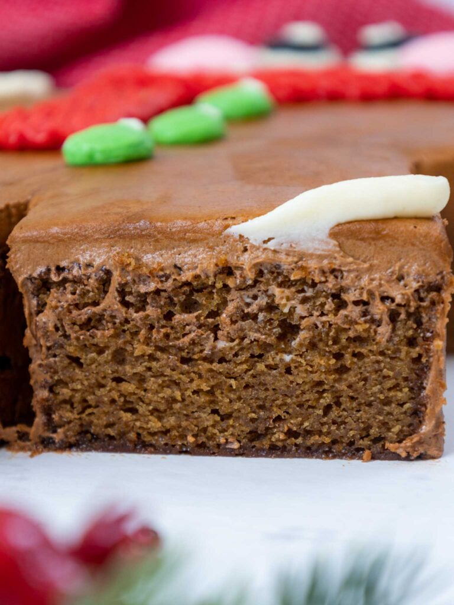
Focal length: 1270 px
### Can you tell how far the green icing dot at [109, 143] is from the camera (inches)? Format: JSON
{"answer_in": 11}

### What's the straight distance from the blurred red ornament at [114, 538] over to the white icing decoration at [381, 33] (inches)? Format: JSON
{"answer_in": 11}

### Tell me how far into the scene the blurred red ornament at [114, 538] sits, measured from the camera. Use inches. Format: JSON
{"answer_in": 7}

